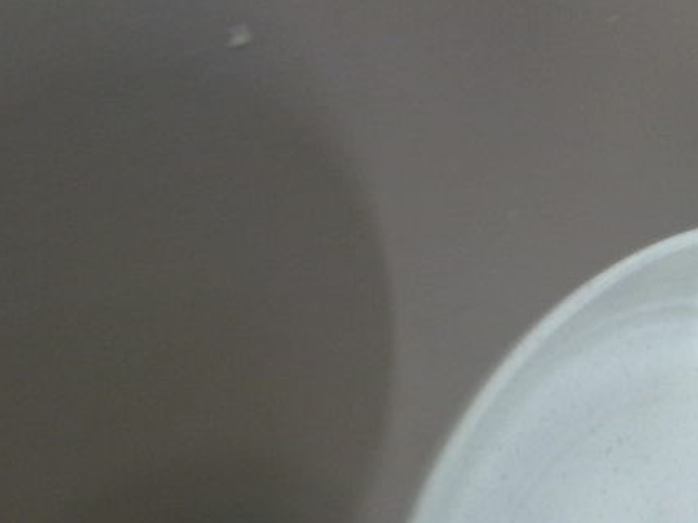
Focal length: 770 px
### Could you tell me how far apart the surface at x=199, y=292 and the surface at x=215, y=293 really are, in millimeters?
6 millimeters.

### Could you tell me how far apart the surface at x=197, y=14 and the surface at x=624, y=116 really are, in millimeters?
227 millimeters.

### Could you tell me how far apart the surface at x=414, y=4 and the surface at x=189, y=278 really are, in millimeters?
141 millimeters.

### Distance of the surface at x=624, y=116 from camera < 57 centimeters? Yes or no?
Yes.

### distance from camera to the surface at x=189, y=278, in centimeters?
25.5 centimeters.

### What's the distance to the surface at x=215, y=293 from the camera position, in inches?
10.3 inches.

